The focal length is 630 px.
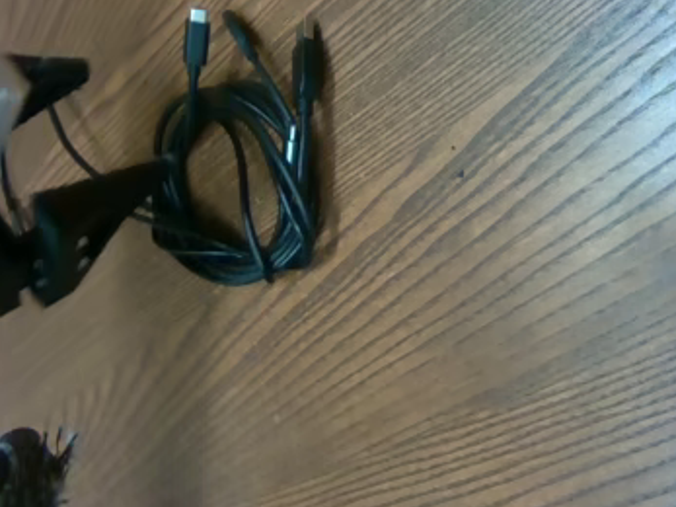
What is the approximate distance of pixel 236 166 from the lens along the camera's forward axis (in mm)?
361

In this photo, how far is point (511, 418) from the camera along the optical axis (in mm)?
279

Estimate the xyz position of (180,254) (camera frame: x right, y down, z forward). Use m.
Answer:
(-0.092, 0.000, 0.378)

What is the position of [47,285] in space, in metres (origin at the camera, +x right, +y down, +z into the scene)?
(-0.131, 0.014, 0.296)

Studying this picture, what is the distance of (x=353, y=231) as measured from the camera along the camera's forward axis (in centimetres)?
31.7

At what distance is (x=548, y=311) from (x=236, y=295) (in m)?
0.189

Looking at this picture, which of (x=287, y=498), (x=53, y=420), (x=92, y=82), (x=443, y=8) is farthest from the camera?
(x=53, y=420)

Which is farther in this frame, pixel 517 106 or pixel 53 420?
pixel 53 420

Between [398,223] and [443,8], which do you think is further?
[398,223]

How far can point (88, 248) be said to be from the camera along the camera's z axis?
309 mm

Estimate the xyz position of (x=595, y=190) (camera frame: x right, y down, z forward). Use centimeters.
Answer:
(10.1, -2.5, 24.0)

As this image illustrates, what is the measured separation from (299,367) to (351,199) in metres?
0.102

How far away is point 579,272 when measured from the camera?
24.9 cm

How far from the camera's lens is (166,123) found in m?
0.382

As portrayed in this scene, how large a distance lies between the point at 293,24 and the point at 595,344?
211 millimetres

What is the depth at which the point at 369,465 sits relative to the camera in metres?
0.335

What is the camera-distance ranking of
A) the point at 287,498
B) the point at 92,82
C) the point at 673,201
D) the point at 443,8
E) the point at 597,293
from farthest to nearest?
the point at 92,82 → the point at 287,498 → the point at 443,8 → the point at 597,293 → the point at 673,201

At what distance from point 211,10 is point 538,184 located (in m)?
0.213

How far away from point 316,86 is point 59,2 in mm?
247

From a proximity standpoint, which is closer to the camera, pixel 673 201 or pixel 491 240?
pixel 673 201

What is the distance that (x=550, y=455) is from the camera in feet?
0.885

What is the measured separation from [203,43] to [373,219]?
0.132 metres

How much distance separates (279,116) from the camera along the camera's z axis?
0.320 metres
